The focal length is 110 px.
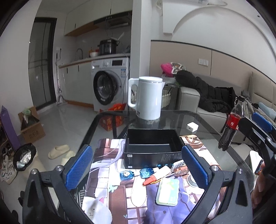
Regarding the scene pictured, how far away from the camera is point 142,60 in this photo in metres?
1.247

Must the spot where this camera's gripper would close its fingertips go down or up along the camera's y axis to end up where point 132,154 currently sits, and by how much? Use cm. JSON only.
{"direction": "down", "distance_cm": 6.8}

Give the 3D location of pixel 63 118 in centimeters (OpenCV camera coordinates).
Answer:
(-120.1, 7.0, 143.7)

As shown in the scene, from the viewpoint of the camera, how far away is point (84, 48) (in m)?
1.882

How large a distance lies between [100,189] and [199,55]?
1909mm

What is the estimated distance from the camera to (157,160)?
0.897 feet

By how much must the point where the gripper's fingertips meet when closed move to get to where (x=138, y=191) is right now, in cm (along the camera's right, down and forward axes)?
(0.2, 16.4, 9.1)

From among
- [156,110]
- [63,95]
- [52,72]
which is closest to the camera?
[156,110]

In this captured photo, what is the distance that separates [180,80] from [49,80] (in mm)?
2500

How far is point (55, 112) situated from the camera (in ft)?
5.353

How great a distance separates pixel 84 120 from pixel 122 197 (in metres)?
1.435

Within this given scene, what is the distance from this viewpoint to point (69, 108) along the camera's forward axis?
180.3 cm

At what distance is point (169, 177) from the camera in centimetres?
26.2

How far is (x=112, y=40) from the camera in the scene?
1.265 metres

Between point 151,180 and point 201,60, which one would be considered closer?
point 151,180

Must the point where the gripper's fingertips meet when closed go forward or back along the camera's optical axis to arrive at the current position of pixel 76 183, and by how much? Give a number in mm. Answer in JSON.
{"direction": "back", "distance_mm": 67}

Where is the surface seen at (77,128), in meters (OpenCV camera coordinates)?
(-0.785, 0.180, 1.241)

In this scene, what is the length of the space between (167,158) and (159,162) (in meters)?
0.028

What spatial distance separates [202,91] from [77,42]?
111.12 inches

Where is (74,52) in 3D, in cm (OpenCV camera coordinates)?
(-158.4, -156.3, 201.8)

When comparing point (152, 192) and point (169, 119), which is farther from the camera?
point (169, 119)

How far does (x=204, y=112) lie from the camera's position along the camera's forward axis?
0.935 metres

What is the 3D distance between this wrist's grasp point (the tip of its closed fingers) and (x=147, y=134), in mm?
247

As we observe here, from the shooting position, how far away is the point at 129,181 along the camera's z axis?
24.9cm

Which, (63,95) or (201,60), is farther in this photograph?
(63,95)

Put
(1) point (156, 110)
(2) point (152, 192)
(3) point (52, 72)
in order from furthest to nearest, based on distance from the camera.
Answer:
(3) point (52, 72) → (1) point (156, 110) → (2) point (152, 192)

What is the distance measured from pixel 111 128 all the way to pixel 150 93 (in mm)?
263
